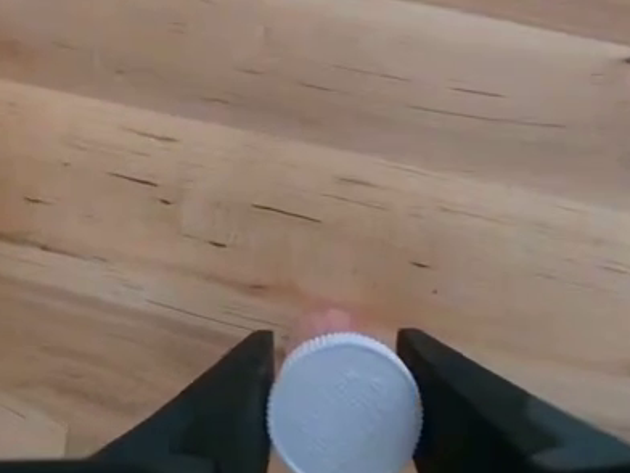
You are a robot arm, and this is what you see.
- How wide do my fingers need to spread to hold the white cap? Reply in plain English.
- I'd say 27 mm.
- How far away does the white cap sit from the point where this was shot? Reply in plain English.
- Maybe 87 mm.
